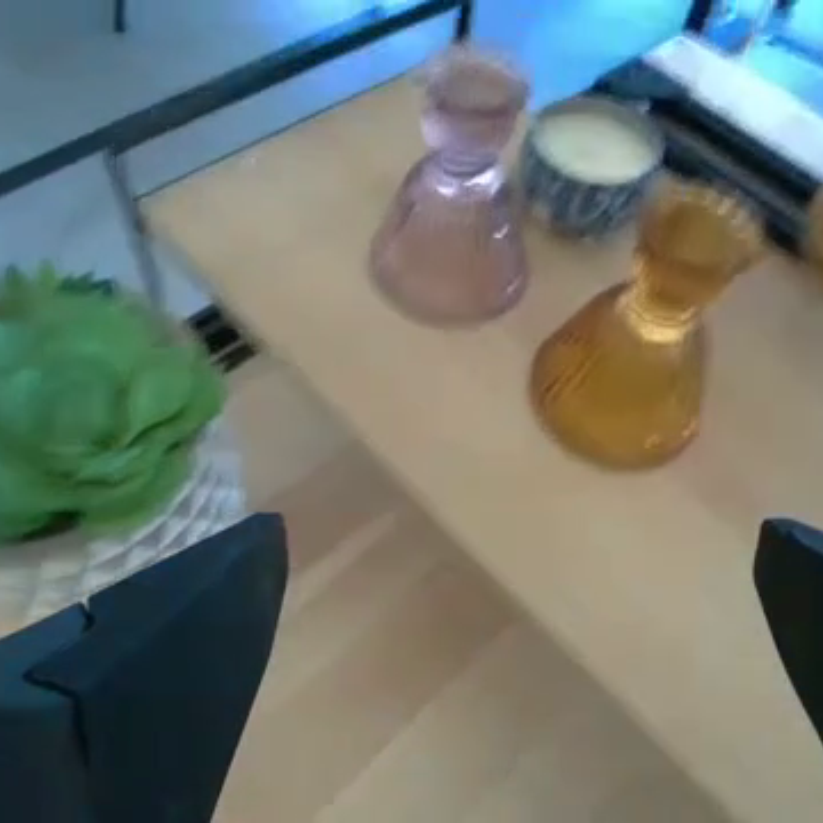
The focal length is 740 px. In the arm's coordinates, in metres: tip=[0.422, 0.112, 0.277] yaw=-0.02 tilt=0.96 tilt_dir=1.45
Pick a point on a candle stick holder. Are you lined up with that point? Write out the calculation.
Candle stick holder: pixel (618, 373)
Where the gripper would land if lowered straight down: (420, 737)
Gap right in the picture ≈ 0.063 m
Gap up in the picture ≈ 0.112 m
Picture right, in the arm's axes = (cos(yaw), sin(yaw)) = (cos(-0.02), sin(-0.02)) = (1.000, -0.020)
Picture up, in the arm's axes = (-sin(yaw), cos(yaw)) = (0.020, 1.000)
Move = gap right · picture right + gap up · picture up = 0.063 · (1.000, -0.020) + 0.112 · (0.020, 1.000) = (0.065, 0.111) m
Goal = tip + move = (0.422, 0.112) + (0.065, 0.111) = (0.487, 0.223) m
Distance to move = √(0.065² + 0.111²) = 0.129 m
Lined up (within 0.02 m)? 0.129 ≥ 0.02, so no
